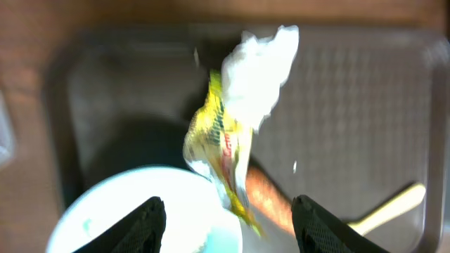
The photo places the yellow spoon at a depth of 278 mm.
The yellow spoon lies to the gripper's right.
